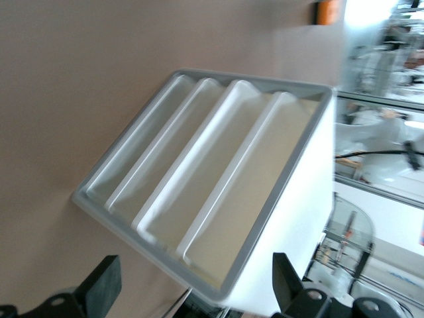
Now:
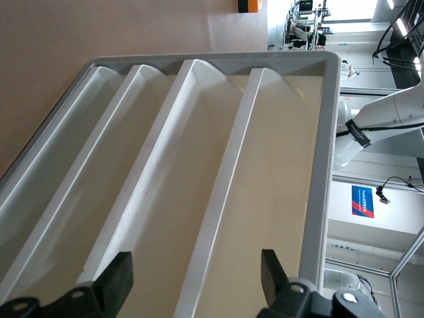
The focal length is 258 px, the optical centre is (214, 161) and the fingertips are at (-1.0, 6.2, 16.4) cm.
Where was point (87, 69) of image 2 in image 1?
[171, 77]
